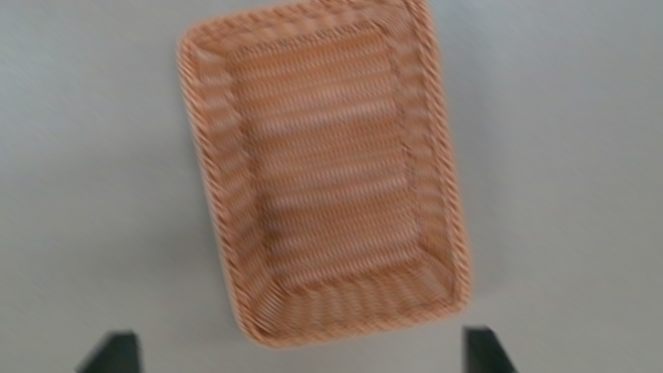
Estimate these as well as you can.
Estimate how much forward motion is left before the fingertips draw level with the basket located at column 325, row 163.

43.7 centimeters

